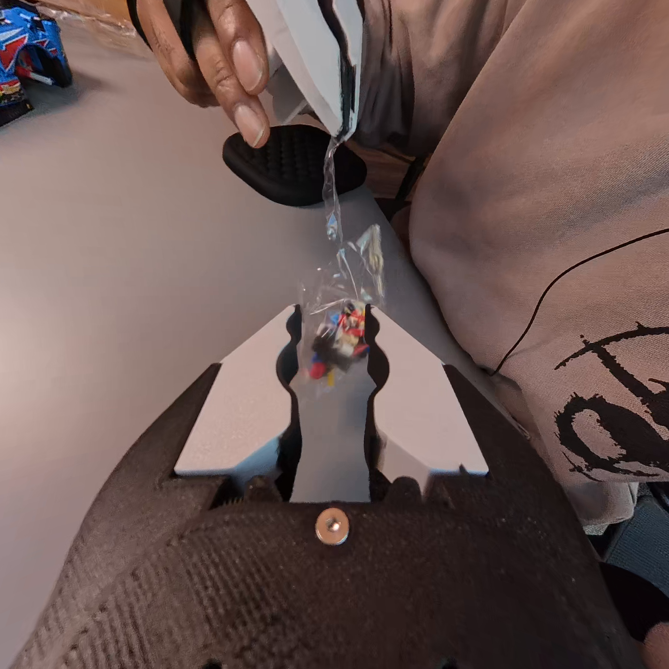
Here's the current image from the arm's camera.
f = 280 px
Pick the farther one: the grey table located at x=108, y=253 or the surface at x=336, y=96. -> The grey table located at x=108, y=253.
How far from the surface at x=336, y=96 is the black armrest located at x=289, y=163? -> 0.244 m.
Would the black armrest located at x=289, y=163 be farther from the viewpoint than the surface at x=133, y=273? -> Yep.
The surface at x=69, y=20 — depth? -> 0.374 m.
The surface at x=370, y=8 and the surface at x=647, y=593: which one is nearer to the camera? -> The surface at x=647, y=593.
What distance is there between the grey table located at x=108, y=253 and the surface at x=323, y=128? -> 0.391 m.
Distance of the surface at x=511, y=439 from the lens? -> 0.070 m.
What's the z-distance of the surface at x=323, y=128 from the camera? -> 0.449 m.
